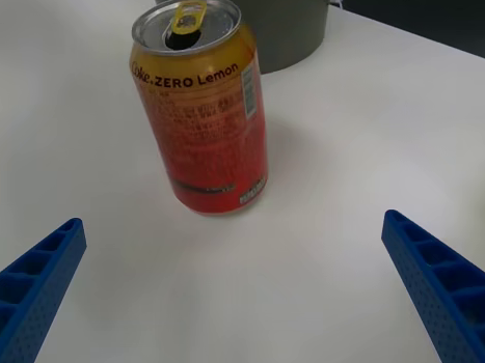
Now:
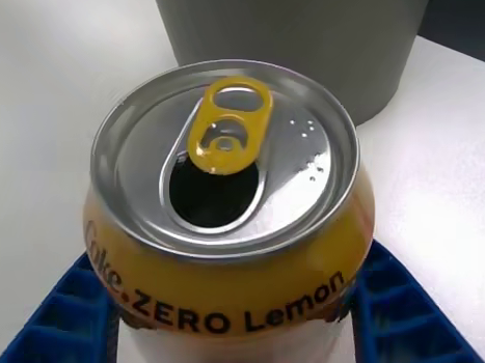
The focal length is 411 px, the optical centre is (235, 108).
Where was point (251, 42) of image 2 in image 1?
hidden
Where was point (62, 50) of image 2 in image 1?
[80, 31]
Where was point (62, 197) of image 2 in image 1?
[89, 120]
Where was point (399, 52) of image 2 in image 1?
[315, 13]
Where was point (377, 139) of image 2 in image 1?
[305, 75]
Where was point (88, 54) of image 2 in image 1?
[100, 33]
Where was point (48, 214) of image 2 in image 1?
[80, 129]
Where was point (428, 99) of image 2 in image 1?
[344, 49]
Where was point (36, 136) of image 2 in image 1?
[67, 86]
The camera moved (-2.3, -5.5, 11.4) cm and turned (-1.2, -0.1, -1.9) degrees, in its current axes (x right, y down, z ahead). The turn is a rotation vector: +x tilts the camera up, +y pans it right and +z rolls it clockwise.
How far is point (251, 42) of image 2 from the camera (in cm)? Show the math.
Match in image 1: hidden, so can't triangulate
Depth by eye ≈ 21.3 cm
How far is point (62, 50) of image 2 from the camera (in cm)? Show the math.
Match in image 1: (80, 31)
Lens distortion: small
Without the rotation = (80, 31) rotated by (1.2, 0.1, 1.9) degrees = (83, 17)
Disparity in y = 17 − 50 = -33 px
Pixels from centre = 17 − 108 = -91 px
Depth = (focal length × move down − pixels from centre × move ahead) ÷ disparity = (411 × (-5.5) − (-91) × 11.4) ÷ (-33) = (-2260.5 − (-1037.4)) ÷ (-33) = -1223.1 ÷ (-33) = 37.1 cm
